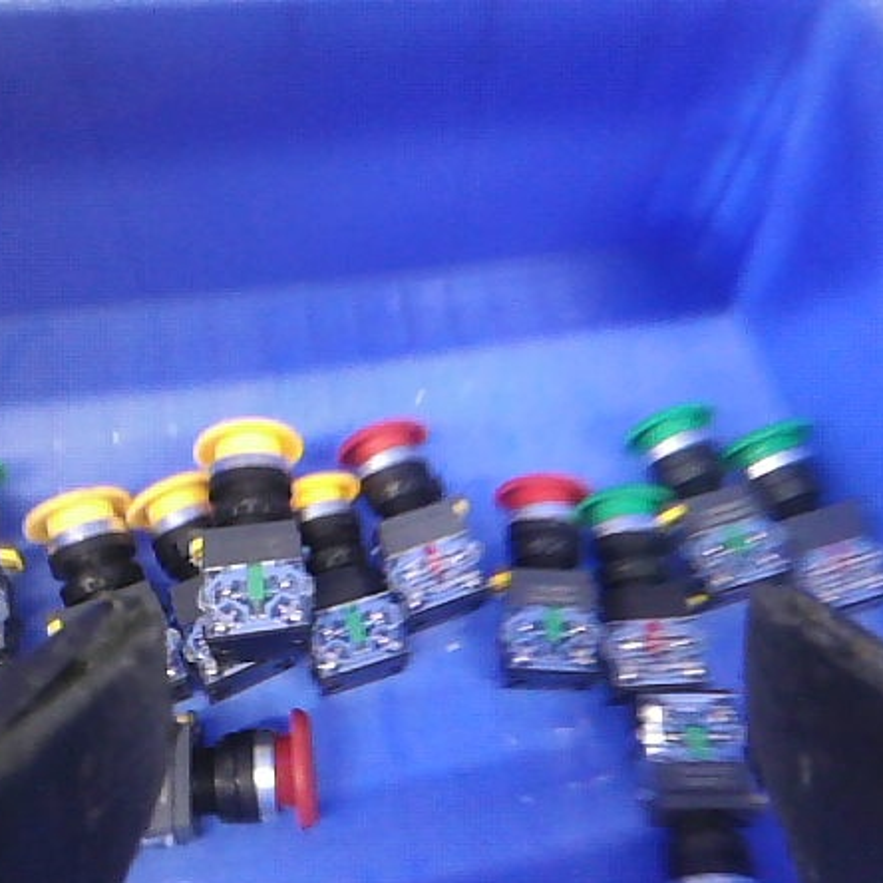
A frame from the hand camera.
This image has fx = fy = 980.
Input: does the tool need to go right to center on the blue bin located at column 114, row 227
Answer yes or no.
Output: No
Input: Forward distance along the gripper's pointing direction, fingertips to the blue bin located at column 114, row 227? Reply in plain English.
Output: Still 28.9 cm.
